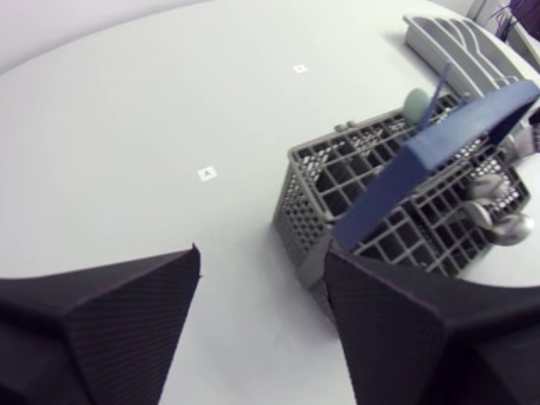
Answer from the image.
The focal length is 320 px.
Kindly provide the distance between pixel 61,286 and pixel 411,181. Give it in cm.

13.2

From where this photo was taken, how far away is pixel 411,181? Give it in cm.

12.9

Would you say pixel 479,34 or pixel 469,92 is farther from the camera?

pixel 479,34

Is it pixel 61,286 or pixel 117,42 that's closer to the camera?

pixel 61,286

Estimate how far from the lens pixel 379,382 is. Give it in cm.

6.5

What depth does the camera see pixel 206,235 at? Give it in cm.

31.0

